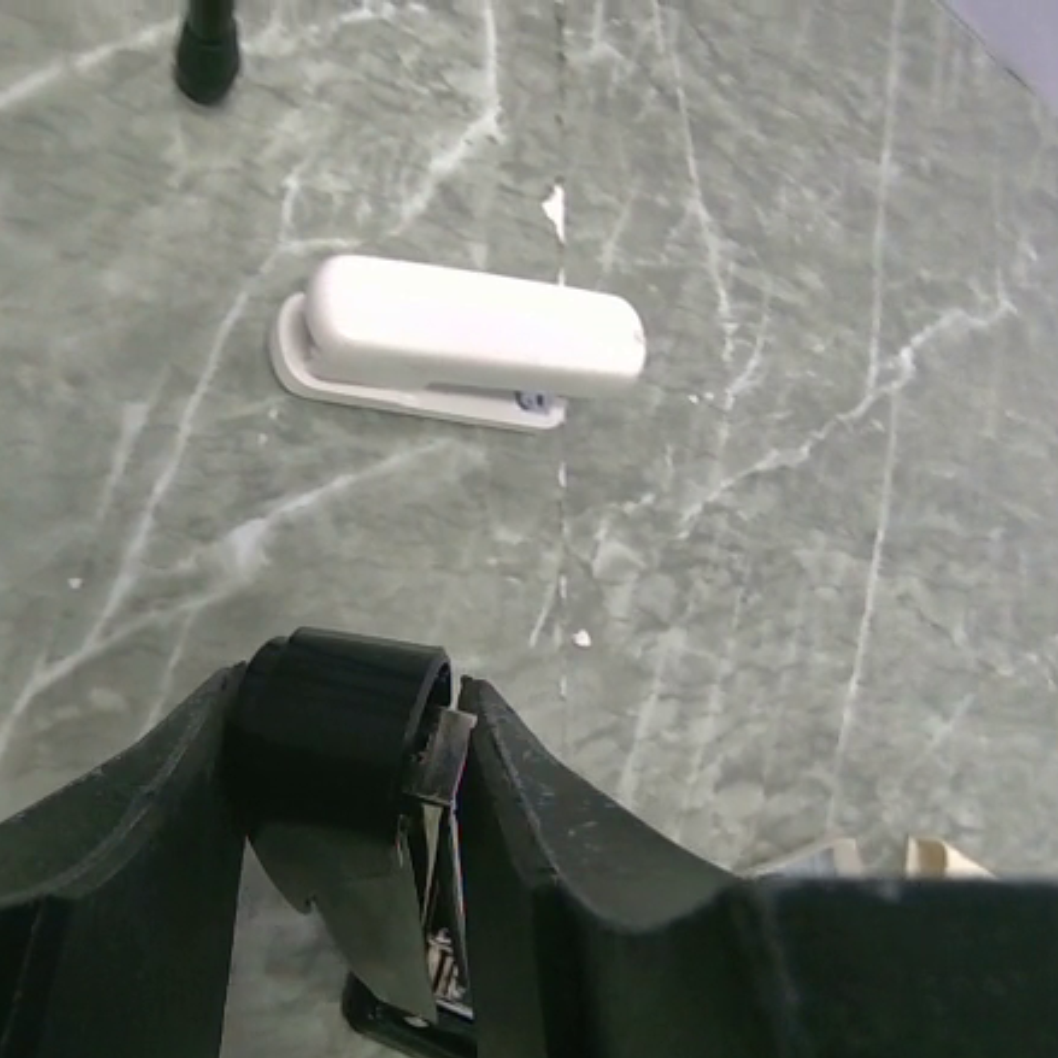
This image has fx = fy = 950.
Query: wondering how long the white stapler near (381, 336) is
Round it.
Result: 0.11 meters
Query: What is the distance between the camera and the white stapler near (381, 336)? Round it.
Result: 0.25 meters
